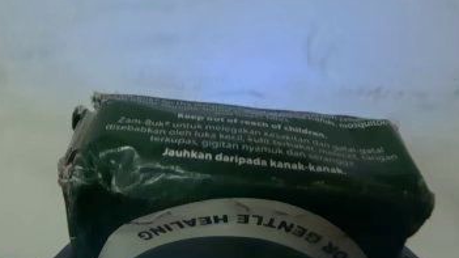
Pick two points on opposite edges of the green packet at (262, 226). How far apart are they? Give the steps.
Actual size ~ 5.9 cm
Edge pixels: (68, 226), (420, 226)
Apparent size = 420 - 68 = 352 px
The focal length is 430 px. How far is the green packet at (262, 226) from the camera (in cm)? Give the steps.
Distance from the camera = focal length * actual size / apparent size = 430 * 5.9 / 352 = 7.2 cm
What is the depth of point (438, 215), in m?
0.229
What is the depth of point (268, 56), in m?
0.199
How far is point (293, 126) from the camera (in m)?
0.080
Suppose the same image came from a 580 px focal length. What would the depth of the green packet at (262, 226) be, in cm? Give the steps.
Distance from the camera = focal length * actual size / apparent size = 580 * 5.9 / 352 = 9.7 cm
